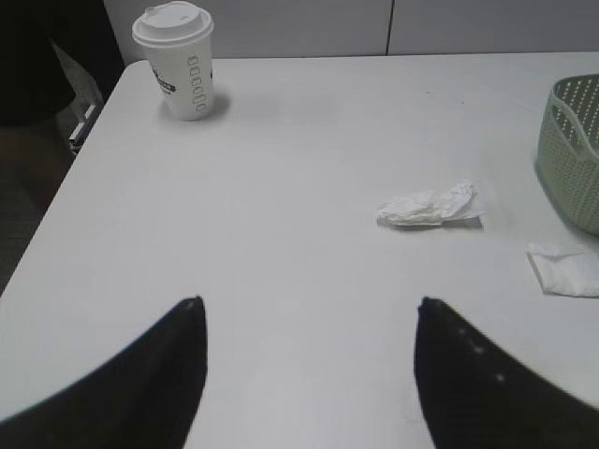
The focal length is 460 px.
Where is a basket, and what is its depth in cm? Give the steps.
Location: (568, 140)
Endpoints: (568, 79), (568, 216)
Size in pixels = 216 - 79 = 137 px
True size ≈ 14.1 cm
Depth = focal length · true size / size in pixels = 460 · 14.1 / 137 = 47.3 cm
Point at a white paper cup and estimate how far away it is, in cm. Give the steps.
Location: (173, 30)
Endpoints: (154, 73), (210, 44)
Size in pixels = √((210 - 154)² + (73 - 44)²) = 63 px
True size ≈ 7.2 cm
Depth = focal length · true size / size in pixels = 460 · 7.2 / 63 = 52.6 cm
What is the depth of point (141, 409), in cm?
7.9
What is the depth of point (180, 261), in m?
0.43
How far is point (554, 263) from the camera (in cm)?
42.3
